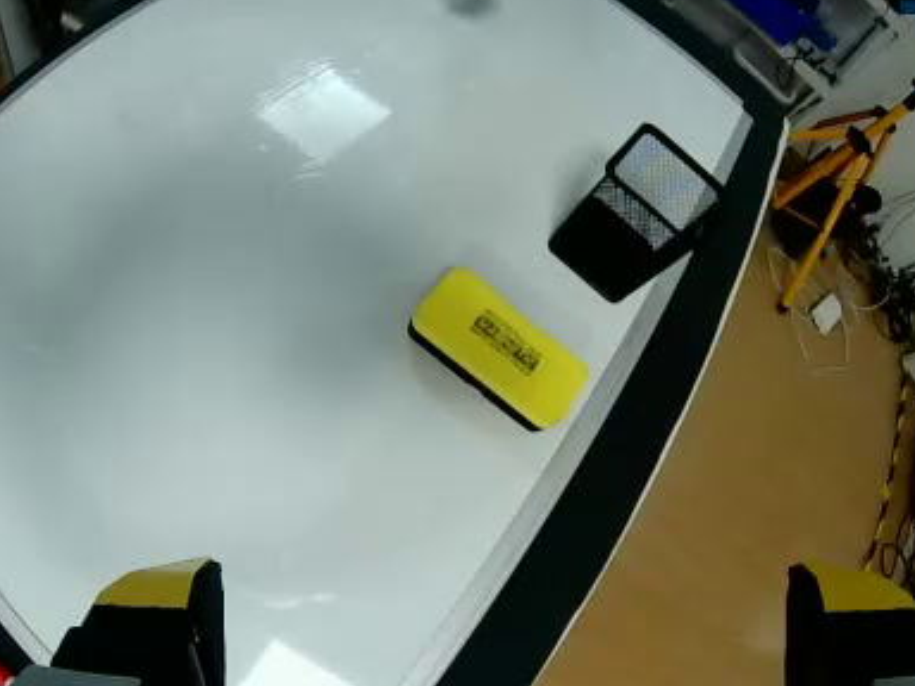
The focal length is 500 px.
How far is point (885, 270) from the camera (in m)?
2.031
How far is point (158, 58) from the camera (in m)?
0.306
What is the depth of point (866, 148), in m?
1.261
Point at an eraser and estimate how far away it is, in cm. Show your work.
Position in the image: (499, 346)
Opposite edges: (429, 293), (575, 408)
Size in the image = sqrt((575 - 429)^2 + (408 - 293)^2) = 186 px
True size ≈ 11.2 cm
Distance from the camera = focal length * true size / size in the image = 500 * 11.2 / 186 = 30.1 cm
